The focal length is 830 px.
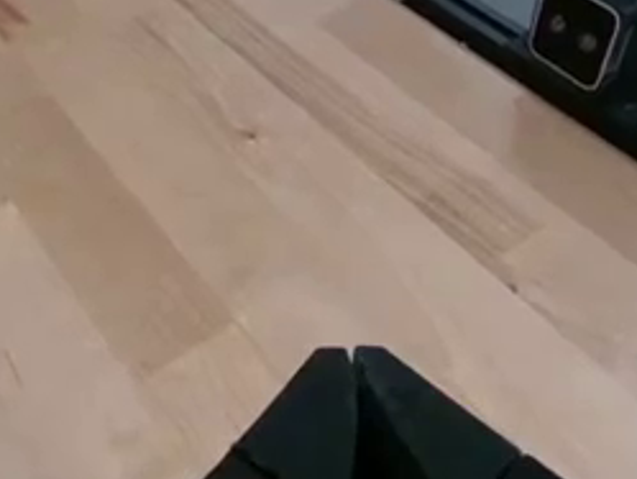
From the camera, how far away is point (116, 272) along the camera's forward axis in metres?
0.348

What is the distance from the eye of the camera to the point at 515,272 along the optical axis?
33.7 cm

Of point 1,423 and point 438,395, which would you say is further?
point 1,423

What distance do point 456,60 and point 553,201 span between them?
103 millimetres

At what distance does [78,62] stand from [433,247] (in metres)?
0.224

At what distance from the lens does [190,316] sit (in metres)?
0.332

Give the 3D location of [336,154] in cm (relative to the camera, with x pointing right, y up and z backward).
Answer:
(0.8, 3.9, -38.6)

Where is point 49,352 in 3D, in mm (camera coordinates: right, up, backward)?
(-108, -45, -325)

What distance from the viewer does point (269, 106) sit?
41.0cm

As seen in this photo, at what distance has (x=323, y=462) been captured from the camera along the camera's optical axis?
72 mm

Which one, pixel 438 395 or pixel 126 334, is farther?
pixel 126 334

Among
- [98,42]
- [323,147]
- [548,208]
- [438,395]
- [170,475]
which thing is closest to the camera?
[438,395]

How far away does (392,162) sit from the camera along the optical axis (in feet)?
1.248

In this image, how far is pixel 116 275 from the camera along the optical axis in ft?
1.138

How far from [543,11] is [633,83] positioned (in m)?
0.052

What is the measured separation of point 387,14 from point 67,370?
0.843 ft

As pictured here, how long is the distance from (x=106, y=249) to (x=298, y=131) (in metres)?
0.107

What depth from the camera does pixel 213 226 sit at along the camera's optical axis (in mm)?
362

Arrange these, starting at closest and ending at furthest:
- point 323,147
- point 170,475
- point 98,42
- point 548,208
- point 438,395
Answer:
1. point 438,395
2. point 170,475
3. point 548,208
4. point 323,147
5. point 98,42

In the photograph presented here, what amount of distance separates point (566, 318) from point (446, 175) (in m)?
0.087

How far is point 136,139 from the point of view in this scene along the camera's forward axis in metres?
0.400

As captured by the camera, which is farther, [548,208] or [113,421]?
[548,208]

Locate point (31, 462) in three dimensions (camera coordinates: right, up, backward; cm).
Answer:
(-10.4, -8.1, -29.4)
